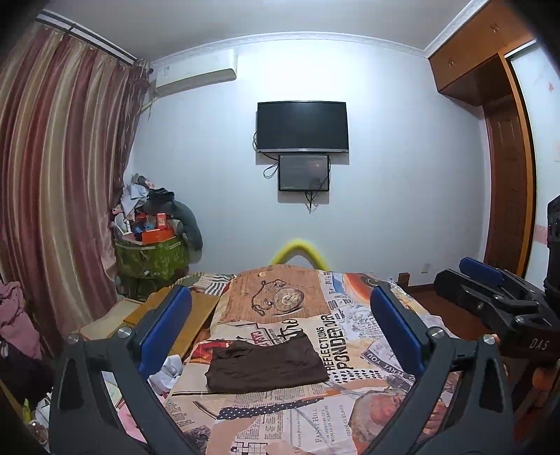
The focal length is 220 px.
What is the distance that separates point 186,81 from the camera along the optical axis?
1551mm

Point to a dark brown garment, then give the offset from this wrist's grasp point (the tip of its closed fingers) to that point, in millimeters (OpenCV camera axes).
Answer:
(268, 366), offset (-29, 283, 285)

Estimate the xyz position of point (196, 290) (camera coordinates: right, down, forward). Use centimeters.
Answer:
(-44.0, 33.5, 102.7)

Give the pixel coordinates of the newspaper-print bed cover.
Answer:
(315, 420)

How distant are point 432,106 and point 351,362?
86.99 inches

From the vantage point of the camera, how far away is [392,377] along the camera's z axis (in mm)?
333

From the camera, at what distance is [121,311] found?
3.018ft

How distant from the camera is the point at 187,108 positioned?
1.669 metres

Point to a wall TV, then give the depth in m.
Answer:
(303, 126), 1.557 m

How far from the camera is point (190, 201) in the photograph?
1.787 meters

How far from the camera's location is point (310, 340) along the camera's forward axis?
534 millimetres

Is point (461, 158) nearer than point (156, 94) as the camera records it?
Yes

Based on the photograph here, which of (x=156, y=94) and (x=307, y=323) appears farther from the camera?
(x=156, y=94)

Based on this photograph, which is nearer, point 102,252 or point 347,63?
point 102,252

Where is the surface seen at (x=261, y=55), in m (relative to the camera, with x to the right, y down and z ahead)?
(-0.184, -1.567, 1.526)

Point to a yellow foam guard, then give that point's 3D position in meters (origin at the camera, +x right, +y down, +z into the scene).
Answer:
[297, 246], at (0.134, 0.171, 1.762)

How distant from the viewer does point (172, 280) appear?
154.3cm

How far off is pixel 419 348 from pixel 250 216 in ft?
5.688

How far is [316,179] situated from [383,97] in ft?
3.322

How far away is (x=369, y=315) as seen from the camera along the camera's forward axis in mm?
619

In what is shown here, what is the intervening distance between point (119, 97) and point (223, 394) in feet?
7.804
